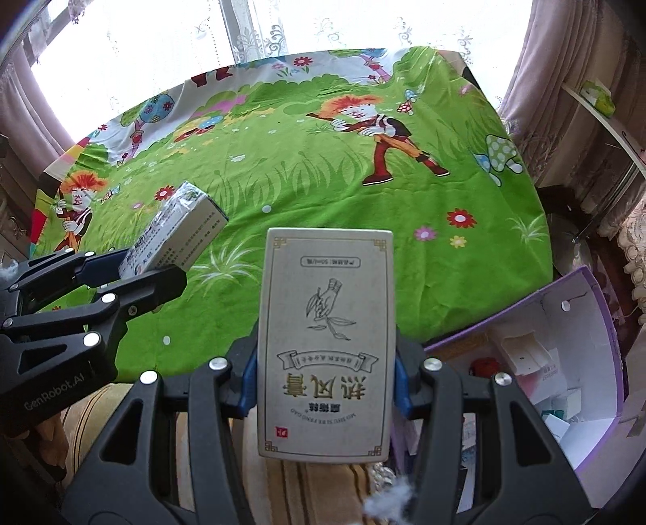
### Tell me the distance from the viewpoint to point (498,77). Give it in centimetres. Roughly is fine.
Around 57 cm.

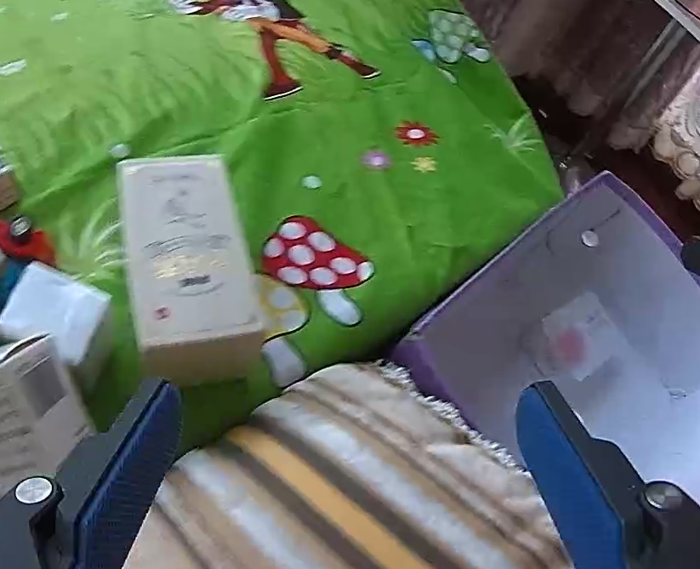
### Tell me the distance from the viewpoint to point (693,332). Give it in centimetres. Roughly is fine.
Around 44 cm.

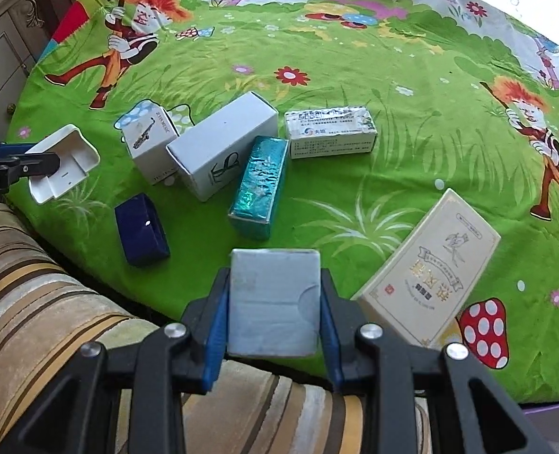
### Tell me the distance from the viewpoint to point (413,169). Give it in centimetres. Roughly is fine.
Around 23 cm.

